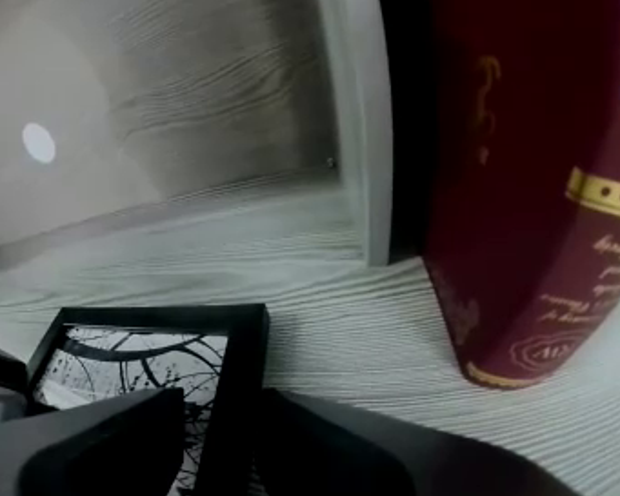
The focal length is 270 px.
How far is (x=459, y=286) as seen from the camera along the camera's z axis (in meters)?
0.11

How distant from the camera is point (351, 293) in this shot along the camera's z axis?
5.86 inches

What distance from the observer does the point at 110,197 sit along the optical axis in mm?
252

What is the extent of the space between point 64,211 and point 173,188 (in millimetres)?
167

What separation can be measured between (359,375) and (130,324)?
0.409ft

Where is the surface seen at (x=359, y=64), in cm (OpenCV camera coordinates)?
(2.1, -6.5, 9.2)

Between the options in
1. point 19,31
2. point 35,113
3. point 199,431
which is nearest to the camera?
point 199,431

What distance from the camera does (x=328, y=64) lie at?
0.17 metres

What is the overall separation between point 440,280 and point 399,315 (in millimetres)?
25

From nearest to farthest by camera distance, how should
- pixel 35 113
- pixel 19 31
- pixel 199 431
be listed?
pixel 199 431
pixel 19 31
pixel 35 113

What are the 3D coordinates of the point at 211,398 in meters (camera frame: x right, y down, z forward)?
(-0.039, 0.065, 0.103)

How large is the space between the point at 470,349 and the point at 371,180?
0.261ft

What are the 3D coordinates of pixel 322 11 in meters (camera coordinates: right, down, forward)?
(0.015, -0.127, 0.127)

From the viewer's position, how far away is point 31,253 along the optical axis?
0.761 ft

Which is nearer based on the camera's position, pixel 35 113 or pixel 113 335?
pixel 113 335

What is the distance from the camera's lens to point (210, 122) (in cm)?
21.9

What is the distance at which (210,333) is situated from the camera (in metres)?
0.13

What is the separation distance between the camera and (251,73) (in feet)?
0.65

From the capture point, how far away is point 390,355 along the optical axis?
0.12 metres

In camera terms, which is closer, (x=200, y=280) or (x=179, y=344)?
(x=179, y=344)

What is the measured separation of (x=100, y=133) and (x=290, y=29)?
7.78 inches

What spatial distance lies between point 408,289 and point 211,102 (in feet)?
0.67

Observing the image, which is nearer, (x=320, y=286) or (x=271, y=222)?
(x=320, y=286)
